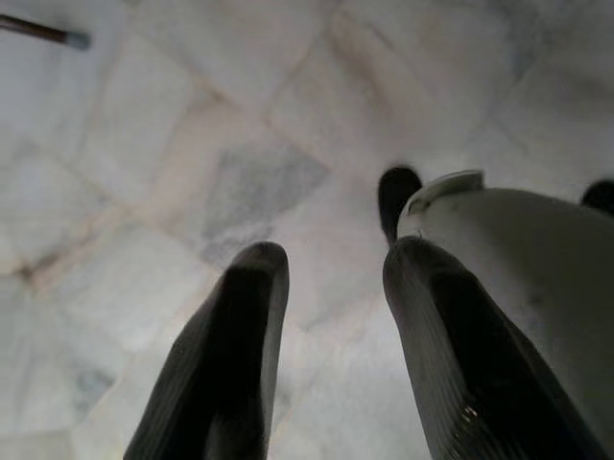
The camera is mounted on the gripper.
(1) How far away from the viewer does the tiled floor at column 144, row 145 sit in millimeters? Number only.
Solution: 668
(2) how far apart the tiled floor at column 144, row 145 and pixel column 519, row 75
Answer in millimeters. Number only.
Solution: 609
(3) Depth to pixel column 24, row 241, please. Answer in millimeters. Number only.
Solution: 740
